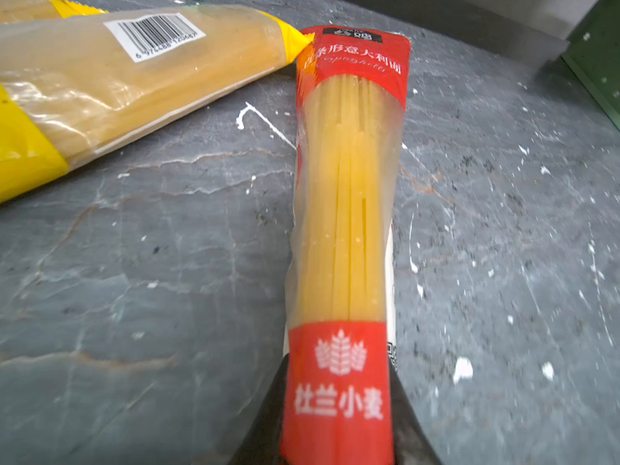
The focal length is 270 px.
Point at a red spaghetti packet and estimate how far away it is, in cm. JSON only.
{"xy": [337, 424], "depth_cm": 4.9}
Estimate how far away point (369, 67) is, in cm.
14.3
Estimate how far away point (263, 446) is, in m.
0.07
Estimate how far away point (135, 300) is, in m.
0.11
